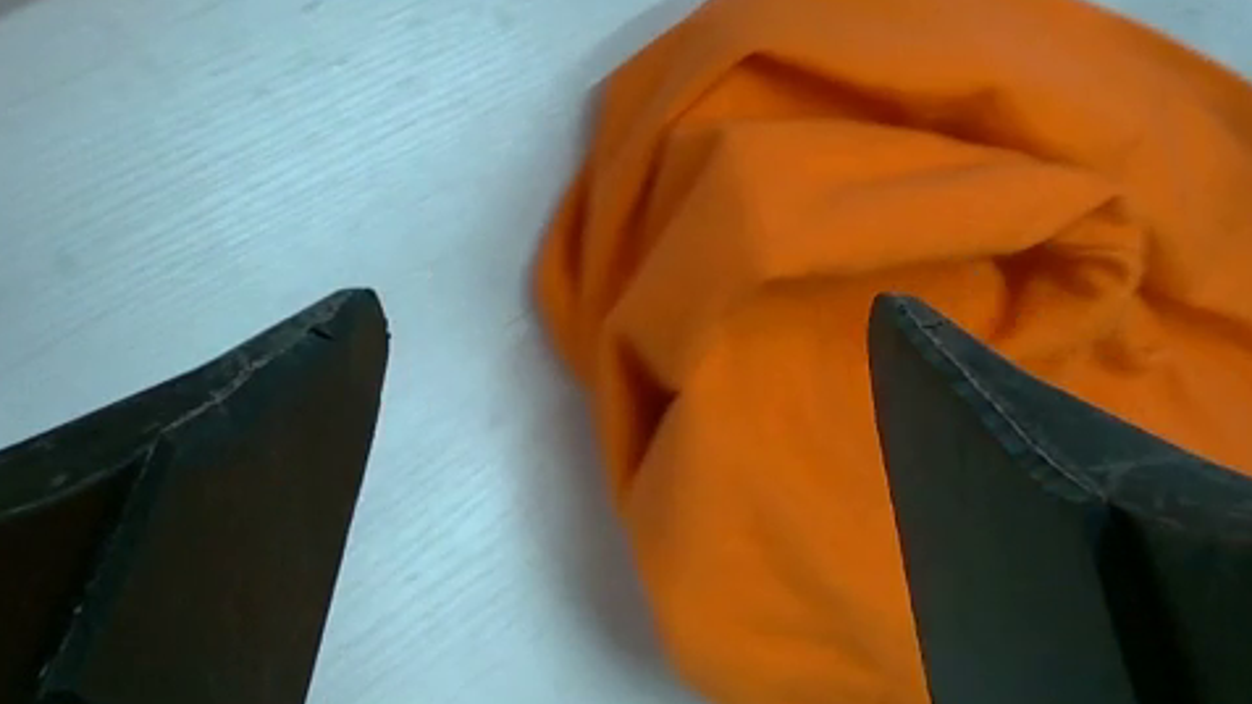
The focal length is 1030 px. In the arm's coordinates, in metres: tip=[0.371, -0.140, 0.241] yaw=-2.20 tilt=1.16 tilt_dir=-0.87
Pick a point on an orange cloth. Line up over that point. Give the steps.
Orange cloth: at (728, 250)
Spot straight below the gripper: (333, 375)
Offset right in the image ≈ 0.096 m
Offset up in the image ≈ 0.035 m
Image right, in the arm's axes = (cos(yaw), sin(yaw)) = (cos(-2.20), sin(-2.20)) = (-0.589, -0.808)
Image up, in the arm's axes = (-sin(yaw), cos(yaw)) = (0.808, -0.589)
Move = offset right · image right + offset up · image up = 0.096 · (-0.589, -0.808) + 0.035 · (0.808, -0.589) = (-0.028, -0.098) m
New position = tip + move = (0.371, -0.140) + (-0.028, -0.098) = (0.343, -0.238) m
Length of the move = √((-0.028)² + (-0.098)²) = 0.102 m
Already lined up (within 0.02 m)? 0.102 ≥ 0.02, so no
